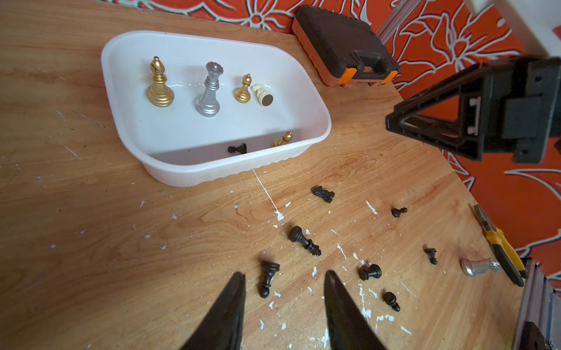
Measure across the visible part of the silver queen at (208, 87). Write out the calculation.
Actual size ≈ 6.6 cm
Opposite edges: (206, 116), (211, 61)
Size in the image = √((211 − 206)² + (116 − 61)²) = 55 px
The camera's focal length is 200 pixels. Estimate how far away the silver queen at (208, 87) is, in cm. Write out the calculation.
Distance from the camera = focal length × actual size ÷ size in the image = 200 × 6.6 ÷ 55 = 24.0 cm
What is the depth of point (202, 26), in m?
0.348
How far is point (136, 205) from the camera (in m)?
0.193
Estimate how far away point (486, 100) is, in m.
0.143
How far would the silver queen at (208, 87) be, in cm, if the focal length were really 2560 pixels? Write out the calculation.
Distance from the camera = focal length × actual size ÷ size in the image = 2560 × 6.6 ÷ 55 = 307.2 cm
